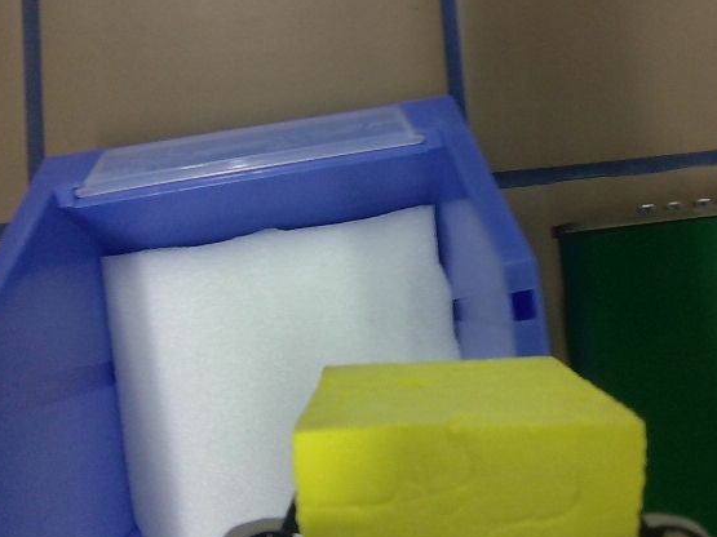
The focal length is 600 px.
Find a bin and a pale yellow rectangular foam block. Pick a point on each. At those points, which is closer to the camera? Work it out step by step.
Bin: pixel (57, 501), depth ≈ 23.5 cm
Pale yellow rectangular foam block: pixel (468, 466), depth ≈ 10.9 cm
Comparison: 10.9 < 23.5
Closer to the camera: pale yellow rectangular foam block
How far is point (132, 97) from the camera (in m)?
0.339
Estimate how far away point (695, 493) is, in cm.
27.5
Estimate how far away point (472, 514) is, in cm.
11.1
